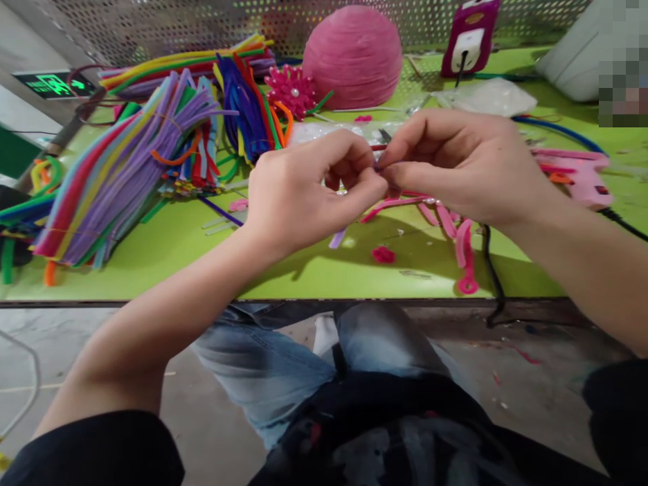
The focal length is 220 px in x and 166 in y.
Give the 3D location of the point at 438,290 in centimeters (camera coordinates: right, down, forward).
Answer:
(11.2, 6.2, 21.5)

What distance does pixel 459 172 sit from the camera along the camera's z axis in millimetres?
127

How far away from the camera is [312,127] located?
0.322 metres

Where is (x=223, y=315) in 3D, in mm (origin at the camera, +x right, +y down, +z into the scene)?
(-189, 181, 399)

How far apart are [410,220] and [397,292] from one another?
11.3 centimetres

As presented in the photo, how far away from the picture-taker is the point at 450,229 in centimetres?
24.4

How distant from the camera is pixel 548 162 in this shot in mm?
271

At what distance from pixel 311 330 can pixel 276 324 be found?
23.18 inches

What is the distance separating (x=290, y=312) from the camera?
417mm

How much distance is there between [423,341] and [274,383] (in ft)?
0.990

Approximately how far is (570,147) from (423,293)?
35.9 cm

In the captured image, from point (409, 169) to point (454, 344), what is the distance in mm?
1082

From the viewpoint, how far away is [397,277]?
221 millimetres

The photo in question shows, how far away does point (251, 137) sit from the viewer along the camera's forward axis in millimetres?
282

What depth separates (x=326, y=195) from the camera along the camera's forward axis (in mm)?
141

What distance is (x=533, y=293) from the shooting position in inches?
8.31

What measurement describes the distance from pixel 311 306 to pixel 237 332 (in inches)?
5.88

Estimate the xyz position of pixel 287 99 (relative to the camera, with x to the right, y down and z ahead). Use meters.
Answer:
(-0.056, -0.289, 0.332)
